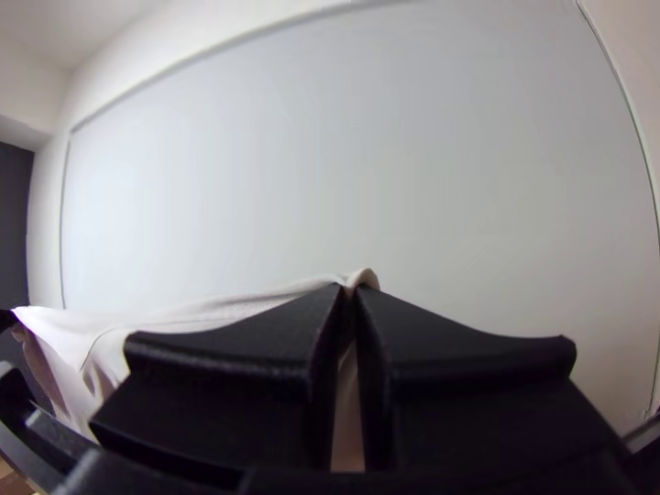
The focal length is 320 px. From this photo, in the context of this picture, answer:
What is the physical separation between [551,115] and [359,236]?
1.514 ft

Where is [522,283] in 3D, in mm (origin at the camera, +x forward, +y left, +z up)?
(493, -344, -75)

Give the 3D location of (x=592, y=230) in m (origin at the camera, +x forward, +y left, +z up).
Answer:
(0.452, -0.504, 0.015)

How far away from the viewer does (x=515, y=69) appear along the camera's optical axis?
49.0cm

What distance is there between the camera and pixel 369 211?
0.564 meters

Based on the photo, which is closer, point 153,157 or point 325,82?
point 325,82

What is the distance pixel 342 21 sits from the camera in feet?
1.922

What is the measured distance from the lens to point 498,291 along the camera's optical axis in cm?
50.5

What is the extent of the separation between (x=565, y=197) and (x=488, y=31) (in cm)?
39.7

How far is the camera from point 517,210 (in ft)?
1.629

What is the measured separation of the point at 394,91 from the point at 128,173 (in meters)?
0.720

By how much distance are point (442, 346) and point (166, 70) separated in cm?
97.0

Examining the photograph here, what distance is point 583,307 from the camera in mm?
457

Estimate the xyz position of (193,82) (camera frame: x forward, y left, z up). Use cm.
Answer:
(68.2, 36.3, 41.7)

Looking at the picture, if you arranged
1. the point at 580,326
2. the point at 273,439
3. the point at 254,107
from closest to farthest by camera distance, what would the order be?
the point at 273,439 < the point at 580,326 < the point at 254,107

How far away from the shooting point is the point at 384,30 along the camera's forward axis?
562 millimetres

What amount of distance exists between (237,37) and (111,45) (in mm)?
706

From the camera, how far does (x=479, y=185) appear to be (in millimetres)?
515

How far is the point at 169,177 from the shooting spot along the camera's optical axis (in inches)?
27.02

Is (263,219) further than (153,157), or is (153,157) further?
(153,157)

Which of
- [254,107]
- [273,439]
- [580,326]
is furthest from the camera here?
[254,107]

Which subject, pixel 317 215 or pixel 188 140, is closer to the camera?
pixel 317 215

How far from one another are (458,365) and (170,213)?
29.88 inches
